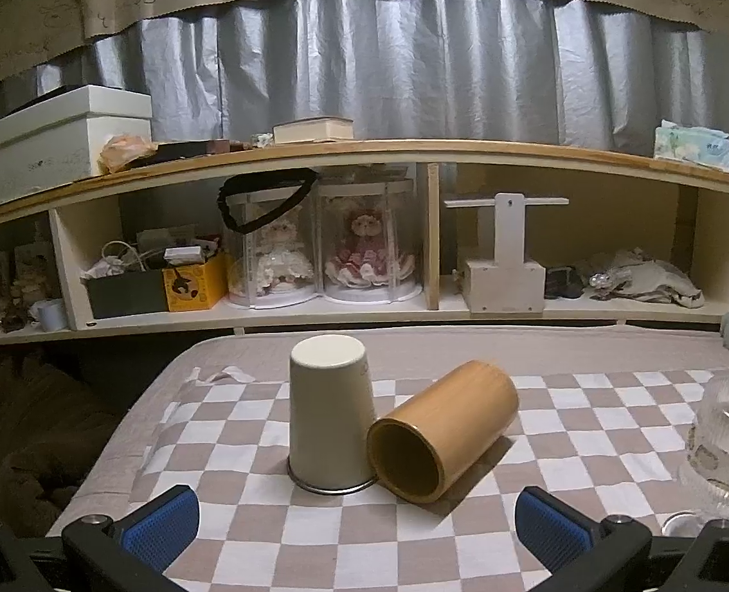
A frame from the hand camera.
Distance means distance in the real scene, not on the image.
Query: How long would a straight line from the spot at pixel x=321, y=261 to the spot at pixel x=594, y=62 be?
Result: 81.3cm
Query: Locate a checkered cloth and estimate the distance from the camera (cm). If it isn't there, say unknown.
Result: x=331, y=557, 28.8cm
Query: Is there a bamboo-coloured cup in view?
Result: yes
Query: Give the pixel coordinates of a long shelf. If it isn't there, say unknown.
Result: x=358, y=151
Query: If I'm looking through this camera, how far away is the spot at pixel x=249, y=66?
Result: 104.0cm
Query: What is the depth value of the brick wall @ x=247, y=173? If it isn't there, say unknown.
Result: unknown
